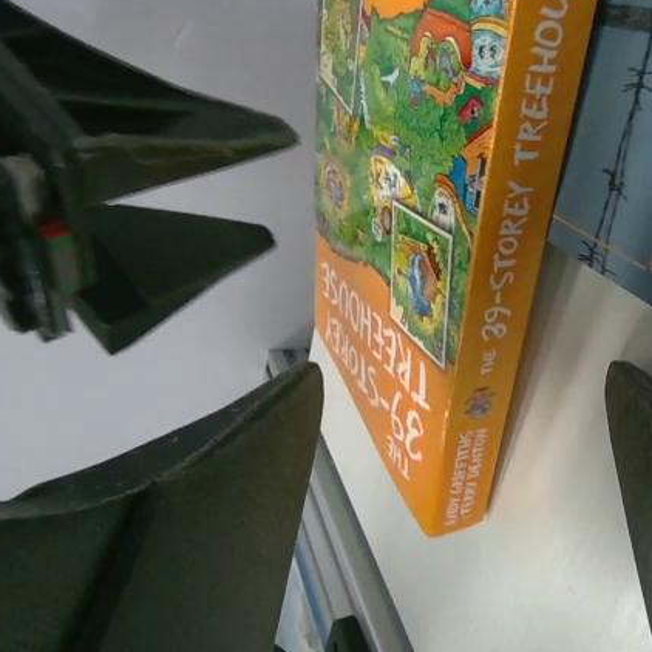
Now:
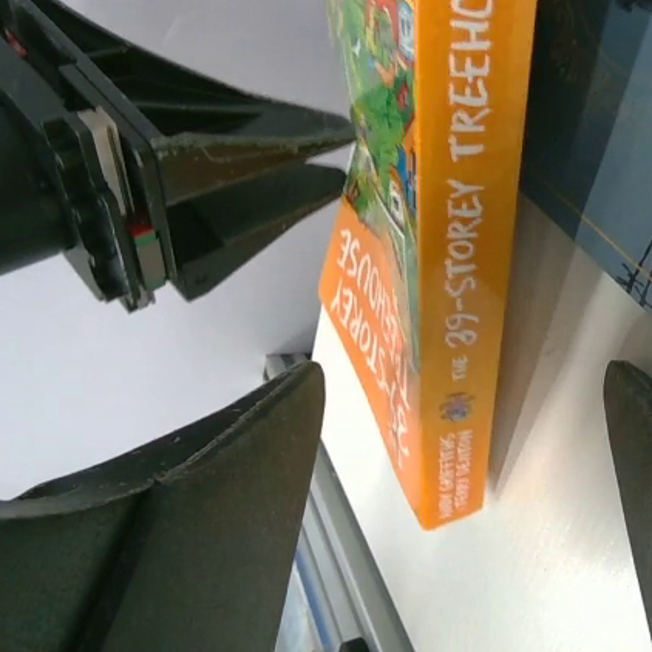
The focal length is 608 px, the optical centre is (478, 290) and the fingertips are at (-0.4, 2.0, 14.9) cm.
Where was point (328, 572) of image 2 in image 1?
[327, 567]
